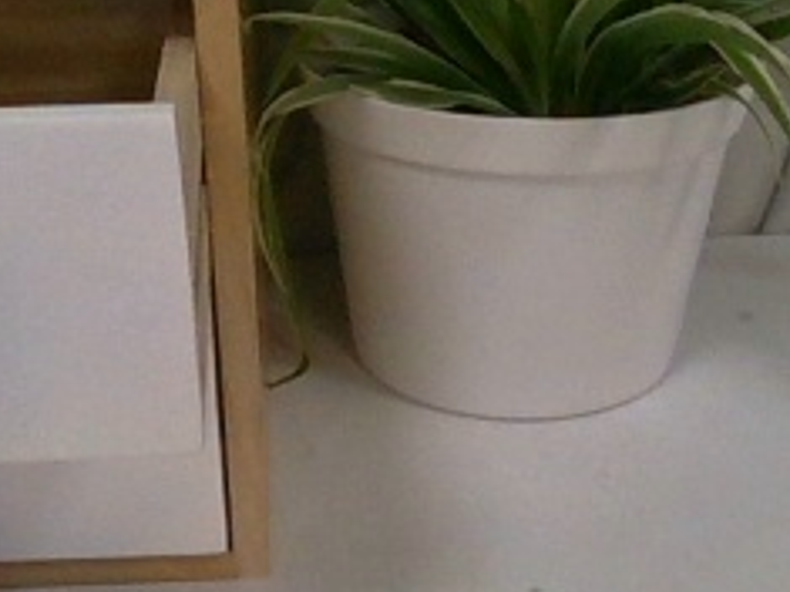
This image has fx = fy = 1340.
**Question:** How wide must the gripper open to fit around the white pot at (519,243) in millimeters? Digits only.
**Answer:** 139

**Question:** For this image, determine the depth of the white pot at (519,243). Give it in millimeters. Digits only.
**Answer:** 479

